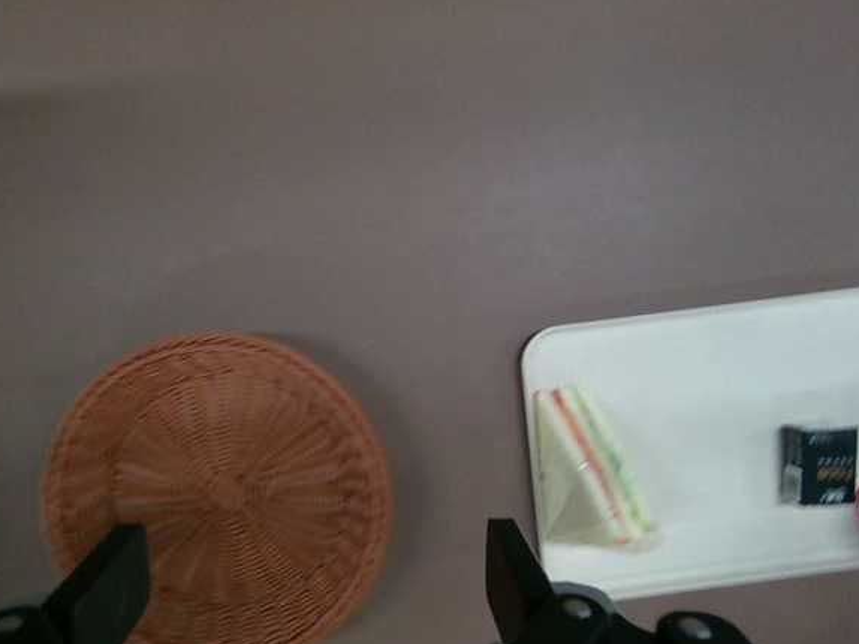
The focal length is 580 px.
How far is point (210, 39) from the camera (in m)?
0.519
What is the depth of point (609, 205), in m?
0.534
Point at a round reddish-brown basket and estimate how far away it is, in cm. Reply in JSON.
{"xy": [214, 439], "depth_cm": 52.7}
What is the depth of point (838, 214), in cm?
53.8
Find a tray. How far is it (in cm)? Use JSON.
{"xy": [696, 387], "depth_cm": 54.3}
